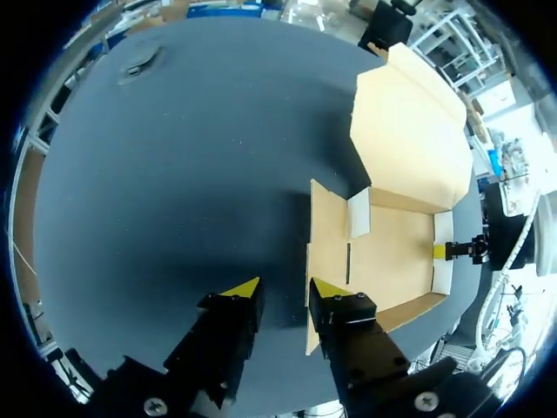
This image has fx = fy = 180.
### What is the distance between the camera and pixel (x=315, y=361)?
roughly 160 millimeters

### Guess how far pixel (x=285, y=327) is from the lens.
roughly 158 millimeters

### Which one is closer up, pixel (x=434, y=268) or pixel (x=293, y=212)?
pixel (x=293, y=212)

### What's the camera depth reading for pixel (x=297, y=225)?
roughly 175 millimeters

